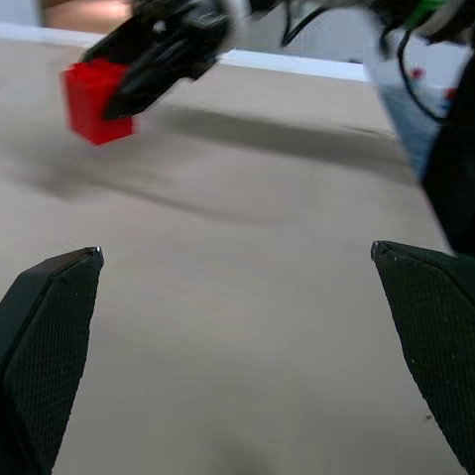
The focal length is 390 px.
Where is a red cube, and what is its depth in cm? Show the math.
Position in the image: (94, 99)
Edge pixels: (92, 60), (105, 143)
Size in the image = √((105 − 92)² + (143 − 60)²) = 84 px
Real size ≈ 5.8 cm
Distance from the camera = focal length × real size ÷ size in the image = 390 × 5.8 ÷ 84 = 26.9 cm
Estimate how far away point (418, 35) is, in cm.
30.6
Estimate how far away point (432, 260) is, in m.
0.079
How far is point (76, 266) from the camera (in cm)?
8.4
